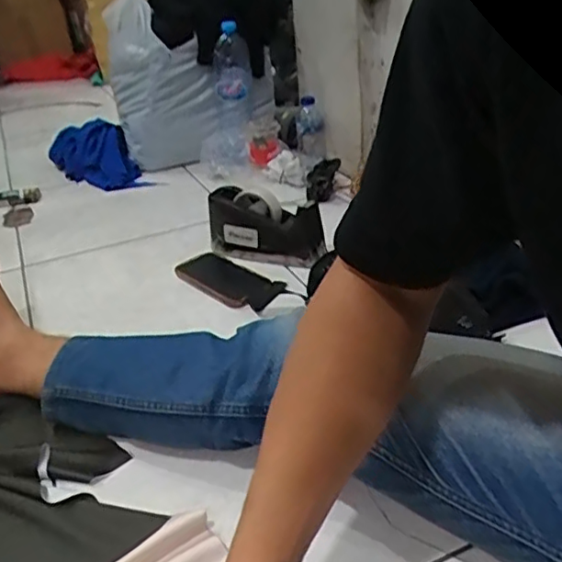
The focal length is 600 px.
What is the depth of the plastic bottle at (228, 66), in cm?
132.7
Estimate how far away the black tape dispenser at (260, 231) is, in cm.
98.0
